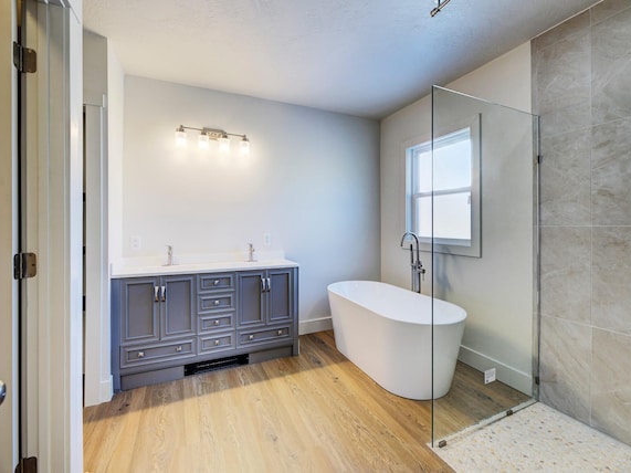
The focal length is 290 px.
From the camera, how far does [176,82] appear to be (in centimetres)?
269

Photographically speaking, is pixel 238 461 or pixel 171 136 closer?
pixel 238 461

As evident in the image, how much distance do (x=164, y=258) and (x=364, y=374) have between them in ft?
6.75

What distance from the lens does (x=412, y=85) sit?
277 cm

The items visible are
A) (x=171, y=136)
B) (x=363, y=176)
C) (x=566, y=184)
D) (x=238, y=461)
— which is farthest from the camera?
(x=363, y=176)

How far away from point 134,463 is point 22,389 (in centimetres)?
77

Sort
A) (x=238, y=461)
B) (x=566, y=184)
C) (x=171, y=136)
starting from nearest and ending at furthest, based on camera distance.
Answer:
(x=238, y=461) < (x=566, y=184) < (x=171, y=136)

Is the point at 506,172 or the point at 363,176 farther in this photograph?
the point at 363,176

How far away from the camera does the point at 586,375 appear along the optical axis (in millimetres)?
1836

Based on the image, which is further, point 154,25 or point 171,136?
point 171,136

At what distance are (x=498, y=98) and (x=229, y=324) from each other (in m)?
2.88

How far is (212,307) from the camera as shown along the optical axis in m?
2.44

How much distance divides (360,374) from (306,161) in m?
2.22

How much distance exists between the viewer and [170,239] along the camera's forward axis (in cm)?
272

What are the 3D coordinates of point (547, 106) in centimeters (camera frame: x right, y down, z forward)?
(160, -89, 201)

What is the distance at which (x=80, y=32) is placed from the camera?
1.29 meters

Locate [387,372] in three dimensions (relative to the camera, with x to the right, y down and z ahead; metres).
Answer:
(0.54, 1.03, 2.21)

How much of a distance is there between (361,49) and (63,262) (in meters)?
2.25

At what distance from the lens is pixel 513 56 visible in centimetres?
220

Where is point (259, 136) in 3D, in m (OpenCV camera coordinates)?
(-0.59, -1.05, 3.05)

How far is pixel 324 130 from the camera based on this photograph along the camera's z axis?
338cm

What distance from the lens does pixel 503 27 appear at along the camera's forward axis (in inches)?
76.1

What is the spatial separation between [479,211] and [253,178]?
6.91ft
